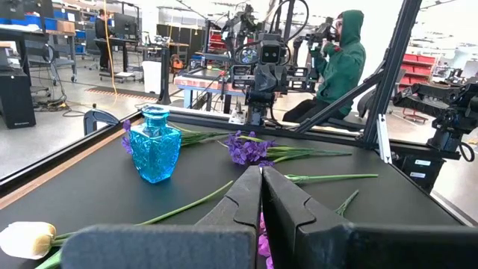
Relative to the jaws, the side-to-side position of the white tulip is 25.0 centimeters to the left.
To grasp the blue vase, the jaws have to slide left.
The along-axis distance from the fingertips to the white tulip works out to 11.6 centimeters.
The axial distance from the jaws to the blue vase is 29.5 centimeters.
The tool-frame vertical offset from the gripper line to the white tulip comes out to 14.3 centimeters down.
